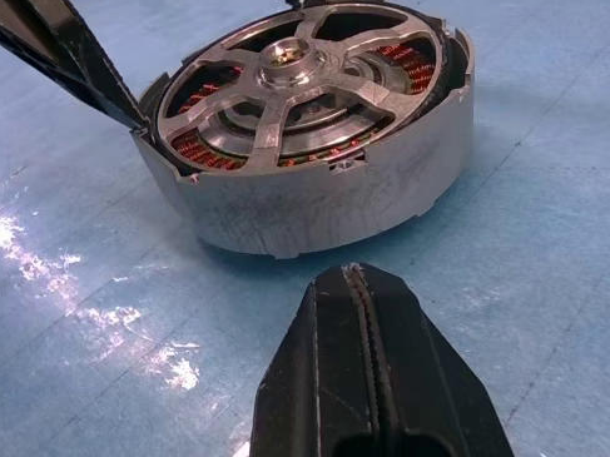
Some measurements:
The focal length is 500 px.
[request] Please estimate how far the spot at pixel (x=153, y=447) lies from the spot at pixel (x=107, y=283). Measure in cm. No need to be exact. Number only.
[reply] 6
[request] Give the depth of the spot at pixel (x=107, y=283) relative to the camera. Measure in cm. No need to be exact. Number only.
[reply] 15
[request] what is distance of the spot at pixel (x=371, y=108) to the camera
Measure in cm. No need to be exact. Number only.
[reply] 12
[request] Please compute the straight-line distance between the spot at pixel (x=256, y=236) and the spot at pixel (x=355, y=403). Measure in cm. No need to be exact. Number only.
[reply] 7
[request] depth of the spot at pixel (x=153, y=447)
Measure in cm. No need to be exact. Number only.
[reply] 11
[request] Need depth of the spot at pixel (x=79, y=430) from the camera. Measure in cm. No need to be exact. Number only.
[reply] 11
